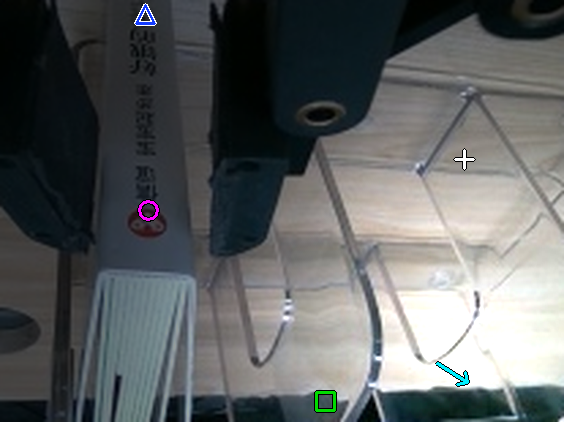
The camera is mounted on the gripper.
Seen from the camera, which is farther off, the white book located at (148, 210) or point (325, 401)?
point (325, 401)
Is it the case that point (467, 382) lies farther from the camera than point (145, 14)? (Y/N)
Y
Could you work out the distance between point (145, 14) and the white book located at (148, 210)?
7.2 centimetres
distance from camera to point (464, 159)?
25.5 centimetres
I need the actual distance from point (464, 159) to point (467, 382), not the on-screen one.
9.1 centimetres
